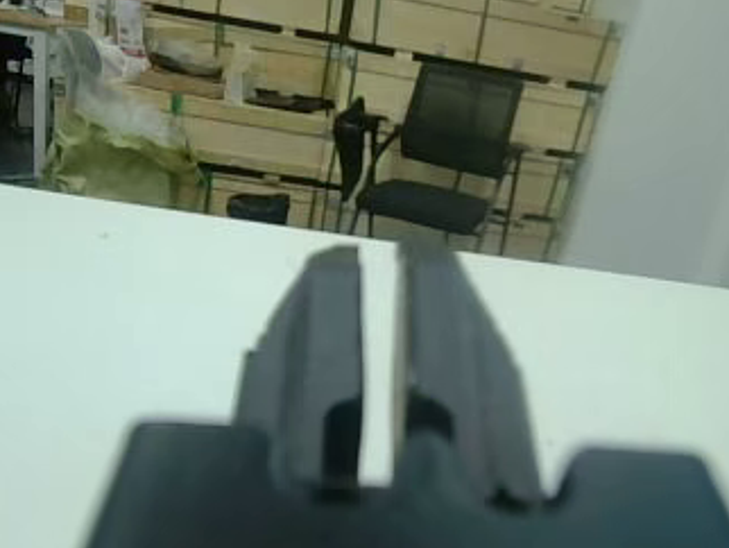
Operator: Tell me how far into the scene the spot at column 245, row 105 sits, measured from the camera. Round it.
Robot: 2.7 m
Operator: Compare the spot at column 89, row 152 with the spot at column 93, row 10: which one is closer to the camera?
Robot: The spot at column 89, row 152
Operator: Tell me the distance between the spot at column 408, row 123 and the spot at column 721, row 114. Round it.
Robot: 1.2 m
